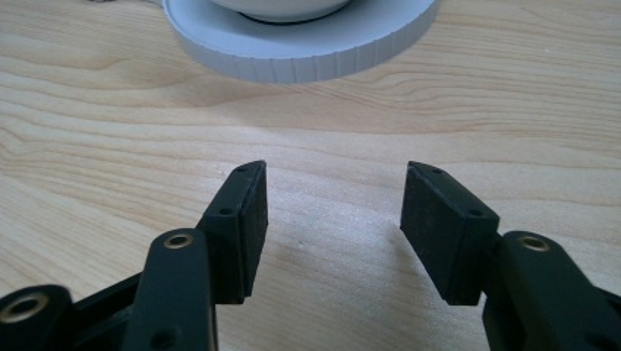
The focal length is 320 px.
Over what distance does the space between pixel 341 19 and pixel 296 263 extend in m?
0.123

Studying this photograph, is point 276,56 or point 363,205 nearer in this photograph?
point 363,205

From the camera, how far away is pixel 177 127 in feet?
0.500

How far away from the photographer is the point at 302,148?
5.49 inches

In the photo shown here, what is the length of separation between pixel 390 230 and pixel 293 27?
113 millimetres

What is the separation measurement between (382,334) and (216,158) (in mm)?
96

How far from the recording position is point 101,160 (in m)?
0.146

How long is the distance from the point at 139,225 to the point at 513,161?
151 millimetres

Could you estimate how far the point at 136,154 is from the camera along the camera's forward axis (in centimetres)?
14.6

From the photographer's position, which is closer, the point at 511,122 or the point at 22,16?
the point at 511,122

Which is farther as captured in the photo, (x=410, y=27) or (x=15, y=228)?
(x=410, y=27)

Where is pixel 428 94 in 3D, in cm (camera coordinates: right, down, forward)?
(5.5, -3.8, 14.8)

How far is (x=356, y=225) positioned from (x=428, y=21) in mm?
121

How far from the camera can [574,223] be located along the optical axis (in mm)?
111

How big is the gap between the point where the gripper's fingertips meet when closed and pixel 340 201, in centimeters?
1.3

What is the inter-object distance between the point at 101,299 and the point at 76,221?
8.7 cm

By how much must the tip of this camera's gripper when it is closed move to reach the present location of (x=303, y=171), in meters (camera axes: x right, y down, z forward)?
(-0.011, -0.008, 0.021)

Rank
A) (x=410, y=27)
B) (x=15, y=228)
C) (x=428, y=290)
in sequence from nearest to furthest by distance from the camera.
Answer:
1. (x=428, y=290)
2. (x=15, y=228)
3. (x=410, y=27)

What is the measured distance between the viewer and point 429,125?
0.457 feet

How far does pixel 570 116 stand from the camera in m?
0.135

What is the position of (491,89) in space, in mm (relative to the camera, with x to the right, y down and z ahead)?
(84, -40, 147)

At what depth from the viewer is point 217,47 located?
6.30 inches

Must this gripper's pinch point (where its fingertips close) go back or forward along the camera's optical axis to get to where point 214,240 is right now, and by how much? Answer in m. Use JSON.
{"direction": "back", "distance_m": 0.040}

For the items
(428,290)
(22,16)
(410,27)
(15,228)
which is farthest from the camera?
(22,16)

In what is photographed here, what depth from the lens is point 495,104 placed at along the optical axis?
0.465 ft

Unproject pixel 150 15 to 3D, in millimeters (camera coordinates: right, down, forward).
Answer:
(-105, -105, 207)

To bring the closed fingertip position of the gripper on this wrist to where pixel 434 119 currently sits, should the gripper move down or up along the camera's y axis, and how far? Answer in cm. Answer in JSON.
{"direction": "up", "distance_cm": 3.1}
